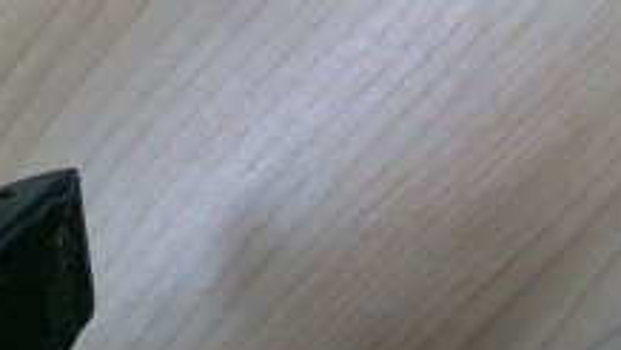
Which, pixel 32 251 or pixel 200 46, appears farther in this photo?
pixel 200 46

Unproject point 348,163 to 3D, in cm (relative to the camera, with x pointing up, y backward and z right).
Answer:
(0.2, -12.5, 0.8)

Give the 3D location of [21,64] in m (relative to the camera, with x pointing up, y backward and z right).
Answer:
(0.025, -0.139, -0.064)

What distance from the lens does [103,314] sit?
0.133m

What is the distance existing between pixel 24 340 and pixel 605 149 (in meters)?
0.102

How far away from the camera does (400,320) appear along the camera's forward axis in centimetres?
12.2

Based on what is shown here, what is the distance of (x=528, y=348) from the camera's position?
0.117 m

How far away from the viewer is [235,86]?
5.12 inches

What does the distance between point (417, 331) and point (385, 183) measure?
3.0 centimetres

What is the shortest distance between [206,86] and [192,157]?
1.5 centimetres

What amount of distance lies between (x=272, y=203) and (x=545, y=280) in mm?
56

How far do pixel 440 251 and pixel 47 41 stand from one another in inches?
3.80

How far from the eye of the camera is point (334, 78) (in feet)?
0.414

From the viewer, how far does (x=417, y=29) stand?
0.123 meters

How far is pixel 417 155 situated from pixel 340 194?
17 millimetres

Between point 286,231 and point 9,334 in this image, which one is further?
point 286,231

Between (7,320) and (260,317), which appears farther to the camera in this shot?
(260,317)

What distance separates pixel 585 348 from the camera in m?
0.115

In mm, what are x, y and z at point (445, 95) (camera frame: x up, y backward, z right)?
(16, -122, 27)

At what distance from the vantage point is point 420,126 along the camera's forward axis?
4.83 inches

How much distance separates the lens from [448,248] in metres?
0.121
